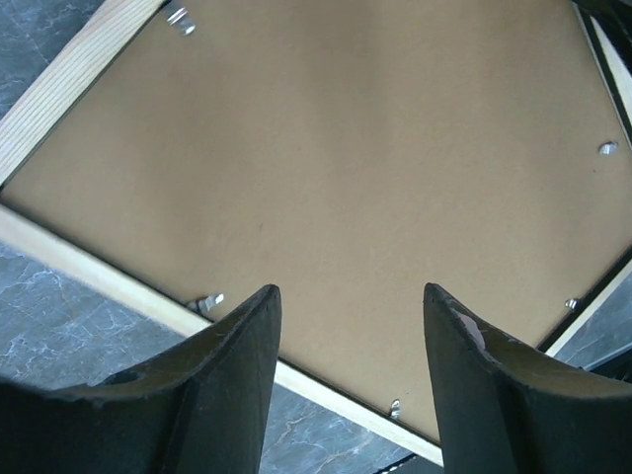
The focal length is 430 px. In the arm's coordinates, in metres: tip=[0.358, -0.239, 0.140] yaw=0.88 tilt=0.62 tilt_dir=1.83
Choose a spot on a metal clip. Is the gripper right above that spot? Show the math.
Metal clip: pixel (188, 25)
Going straight down, the gripper lands at: (270, 195)
Offset right in the image ~ -0.034 m
Offset up in the image ~ 0.093 m
Image right, in the arm's axes = (cos(yaw), sin(yaw)) = (cos(0.88), sin(0.88)) = (0.637, 0.771)
Image up, in the arm's axes = (-sin(yaw), cos(yaw)) = (-0.771, 0.637)
Move = offset right * image right + offset up * image up = -0.034 * (0.637, 0.771) + 0.093 * (-0.771, 0.637) = (-0.093, 0.033) m
Target = tip + move = (0.358, -0.239) + (-0.093, 0.033) = (0.265, -0.206) m
Distance to move = sqrt((-0.093)**2 + 0.033**2) = 0.099 m
Lined up (within 0.02 m)? 0.099 >= 0.02, so no
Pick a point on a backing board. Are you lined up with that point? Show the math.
Backing board: pixel (333, 148)
Going straight down, the gripper lands at: (270, 195)
Offset right in the image ~ 0.041 m
Offset up in the image ~ 0.026 m
Image right, in the arm's axes = (cos(yaw), sin(yaw)) = (cos(0.88), sin(0.88)) = (0.637, 0.771)
Image up, in the arm's axes = (-sin(yaw), cos(yaw)) = (-0.771, 0.637)
Move = offset right * image right + offset up * image up = 0.041 * (0.637, 0.771) + 0.026 * (-0.771, 0.637) = (0.006, 0.048) m
Target = tip + move = (0.358, -0.239) + (0.006, 0.048) = (0.364, -0.191) m
Distance to move = sqrt(0.006**2 + 0.048**2) = 0.048 m
Lined up (within 0.02 m)? 0.048 >= 0.02, so no
